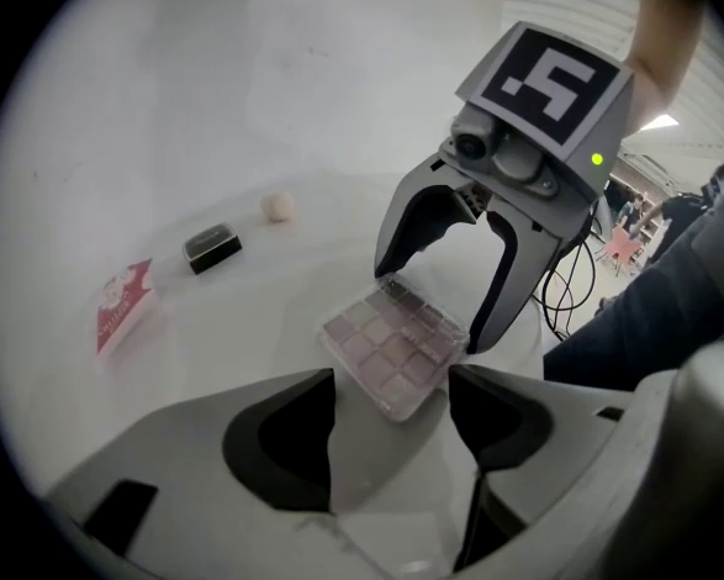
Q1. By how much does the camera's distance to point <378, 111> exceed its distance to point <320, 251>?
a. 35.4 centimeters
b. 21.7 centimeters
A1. b

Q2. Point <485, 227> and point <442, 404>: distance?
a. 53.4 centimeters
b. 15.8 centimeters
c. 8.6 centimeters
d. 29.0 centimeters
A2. d

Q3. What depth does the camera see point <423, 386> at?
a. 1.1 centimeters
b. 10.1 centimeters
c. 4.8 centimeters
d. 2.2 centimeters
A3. b

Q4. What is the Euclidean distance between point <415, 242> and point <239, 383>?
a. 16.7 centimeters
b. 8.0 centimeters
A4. a

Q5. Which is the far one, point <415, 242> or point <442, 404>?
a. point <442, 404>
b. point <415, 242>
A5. b

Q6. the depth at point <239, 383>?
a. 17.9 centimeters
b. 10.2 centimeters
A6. b

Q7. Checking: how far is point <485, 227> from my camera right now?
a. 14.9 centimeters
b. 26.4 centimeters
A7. b

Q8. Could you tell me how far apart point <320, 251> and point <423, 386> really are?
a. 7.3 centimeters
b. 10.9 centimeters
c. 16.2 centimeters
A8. c

